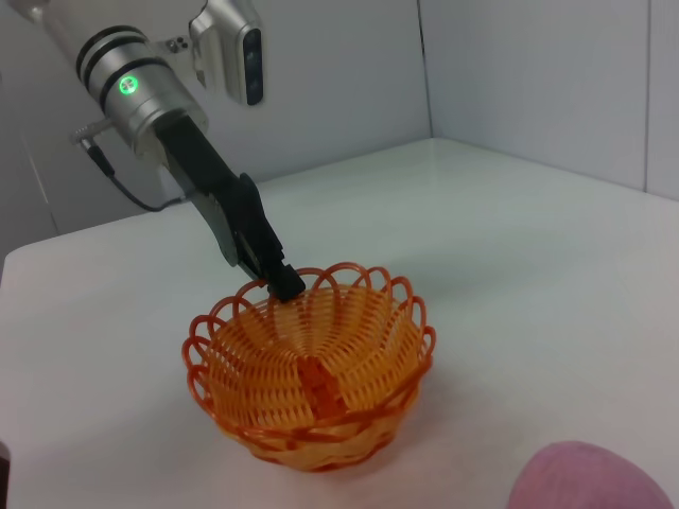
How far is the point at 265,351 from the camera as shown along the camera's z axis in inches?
15.45

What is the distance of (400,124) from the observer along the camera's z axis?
3.078ft

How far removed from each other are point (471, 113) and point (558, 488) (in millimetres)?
679

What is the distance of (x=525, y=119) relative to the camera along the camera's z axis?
74.9 cm

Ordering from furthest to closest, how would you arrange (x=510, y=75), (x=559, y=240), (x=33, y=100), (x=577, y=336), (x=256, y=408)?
(x=33, y=100) > (x=510, y=75) > (x=559, y=240) > (x=577, y=336) > (x=256, y=408)

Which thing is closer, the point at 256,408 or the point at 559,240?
the point at 256,408

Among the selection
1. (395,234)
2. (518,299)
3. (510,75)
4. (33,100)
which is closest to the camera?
(518,299)

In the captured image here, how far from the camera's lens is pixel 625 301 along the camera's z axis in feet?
1.432

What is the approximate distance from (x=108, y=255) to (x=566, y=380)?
0.513 meters

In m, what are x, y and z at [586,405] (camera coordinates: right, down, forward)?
(0.128, 0.080, 0.345)

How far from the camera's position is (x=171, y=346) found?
48.4 cm

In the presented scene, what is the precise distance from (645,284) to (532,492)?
26.3 cm

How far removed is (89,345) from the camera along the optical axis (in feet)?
1.664

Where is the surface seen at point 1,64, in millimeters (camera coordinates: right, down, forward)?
(-448, -250, 843)

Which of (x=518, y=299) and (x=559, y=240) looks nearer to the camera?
(x=518, y=299)

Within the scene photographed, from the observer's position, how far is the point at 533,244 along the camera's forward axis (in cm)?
54.8

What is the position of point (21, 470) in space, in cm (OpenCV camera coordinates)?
(-18.7, 12.3, 37.3)

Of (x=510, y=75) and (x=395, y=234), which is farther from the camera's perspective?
(x=510, y=75)

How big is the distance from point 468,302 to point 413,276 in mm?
69

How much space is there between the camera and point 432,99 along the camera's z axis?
928 mm

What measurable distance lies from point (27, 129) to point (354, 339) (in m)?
0.689

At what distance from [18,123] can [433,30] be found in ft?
1.881

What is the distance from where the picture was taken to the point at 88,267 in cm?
67.5
